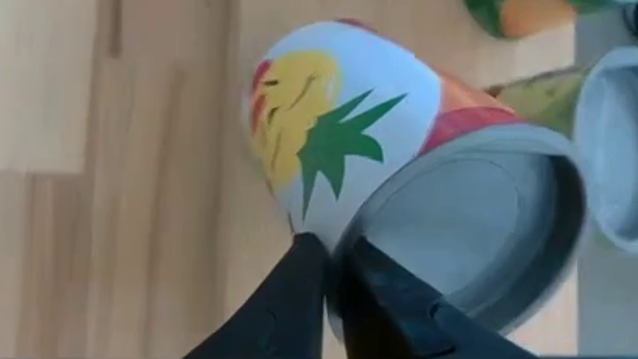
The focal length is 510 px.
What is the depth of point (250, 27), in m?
0.196
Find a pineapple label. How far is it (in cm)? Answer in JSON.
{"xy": [354, 108], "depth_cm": 11.4}
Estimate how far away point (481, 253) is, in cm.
13.1
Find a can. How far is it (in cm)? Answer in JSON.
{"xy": [406, 164], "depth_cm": 9.7}
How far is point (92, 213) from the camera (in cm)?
20.8
